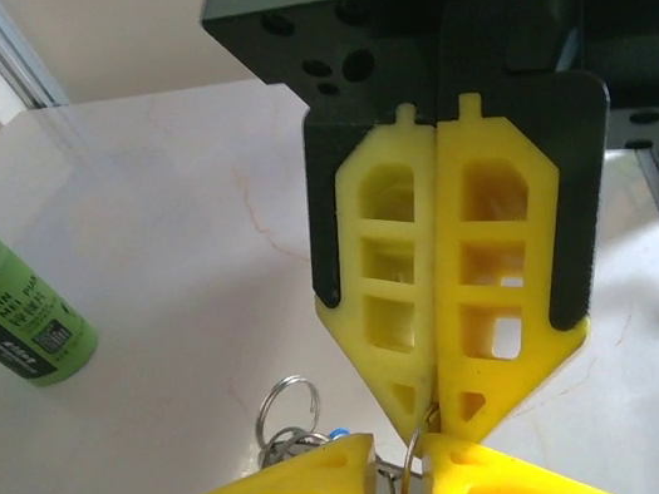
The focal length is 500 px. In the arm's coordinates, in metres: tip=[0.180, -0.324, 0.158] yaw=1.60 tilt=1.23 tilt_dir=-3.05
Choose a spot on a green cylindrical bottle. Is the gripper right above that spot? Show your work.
Green cylindrical bottle: at (40, 339)
Spot straight below the gripper: (399, 459)
Offset right in the image ≈ -0.235 m
Offset up in the image ≈ 0.138 m
Image right, in the arm's axes = (cos(yaw), sin(yaw)) = (cos(1.60), sin(1.60)) = (-0.029, 1.000)
Image up, in the arm's axes = (-sin(yaw), cos(yaw)) = (-1.000, -0.029)
Move = offset right * image right + offset up * image up = -0.235 * (-0.029, 1.000) + 0.138 * (-1.000, -0.029) = (-0.131, -0.239) m
New position = tip + move = (0.180, -0.324) + (-0.131, -0.239) = (0.049, -0.563) m
Length of the move = sqrt((-0.131)^2 + (-0.239)^2) = 0.273 m
Lined up (within 0.02 m)? 0.273 >= 0.02, so no
